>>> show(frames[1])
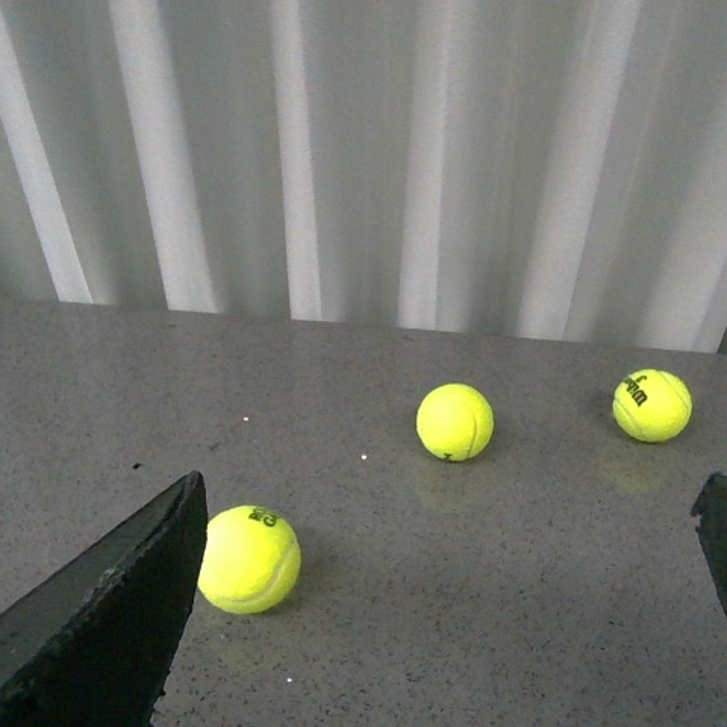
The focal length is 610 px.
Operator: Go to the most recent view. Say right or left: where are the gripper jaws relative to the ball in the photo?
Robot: right
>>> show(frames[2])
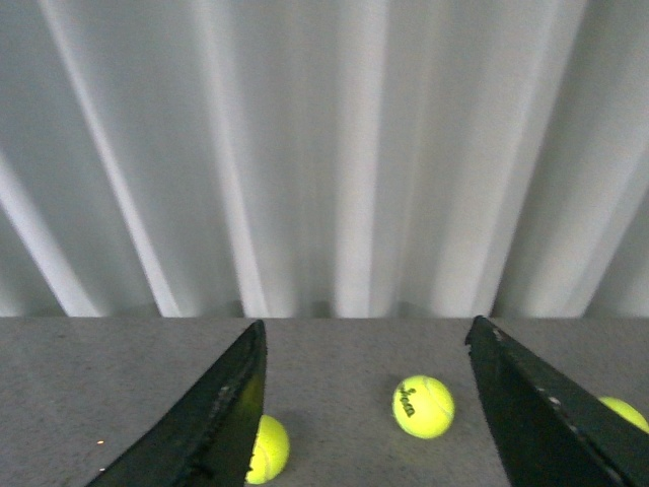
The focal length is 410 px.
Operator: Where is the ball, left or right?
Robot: right
